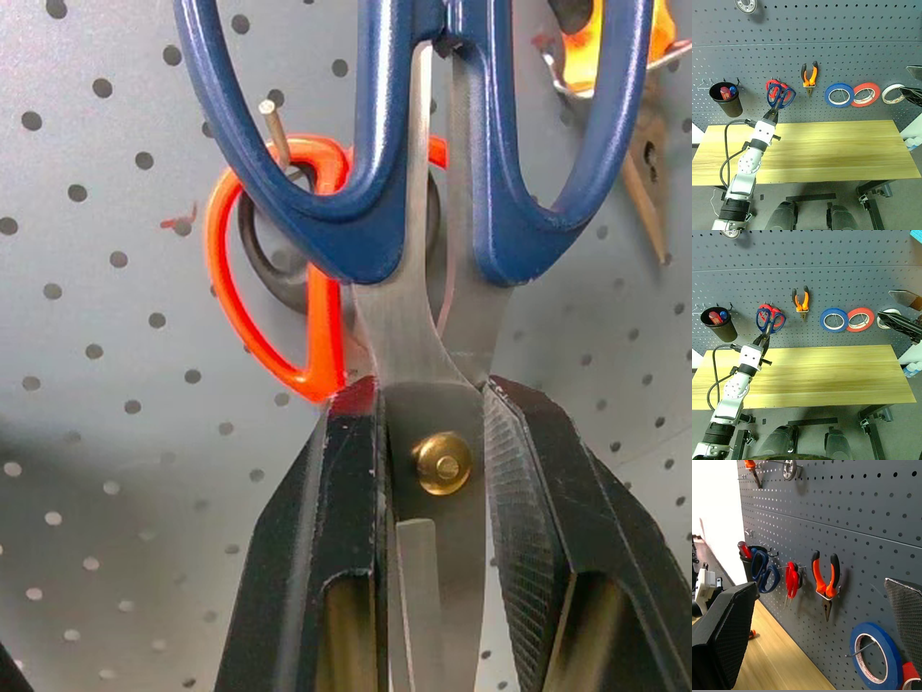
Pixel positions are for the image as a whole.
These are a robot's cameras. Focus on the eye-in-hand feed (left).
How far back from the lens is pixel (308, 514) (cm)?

~6.8 centimetres

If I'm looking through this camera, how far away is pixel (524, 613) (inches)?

~2.8 inches

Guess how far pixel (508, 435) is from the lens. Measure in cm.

~8.1 centimetres

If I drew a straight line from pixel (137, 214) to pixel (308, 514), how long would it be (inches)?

~6.5 inches

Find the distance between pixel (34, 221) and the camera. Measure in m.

~0.199 metres

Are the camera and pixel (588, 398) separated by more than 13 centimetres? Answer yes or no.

yes

